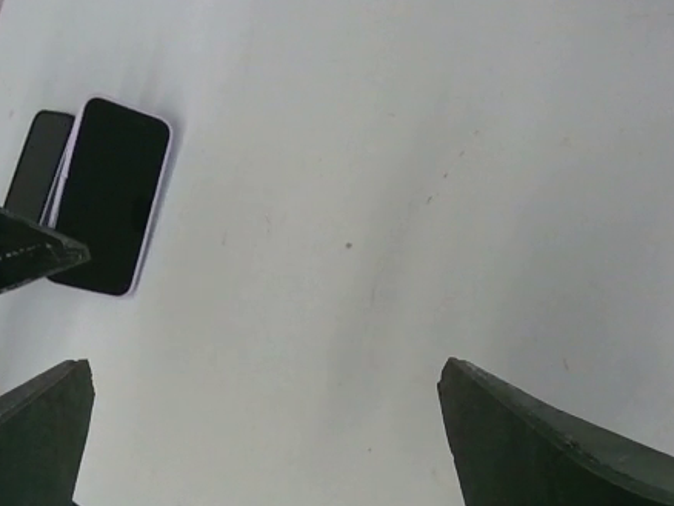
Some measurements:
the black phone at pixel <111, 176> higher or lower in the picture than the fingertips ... Higher.
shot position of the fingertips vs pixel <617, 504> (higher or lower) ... Higher.
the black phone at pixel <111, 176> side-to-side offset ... 122 millimeters left.
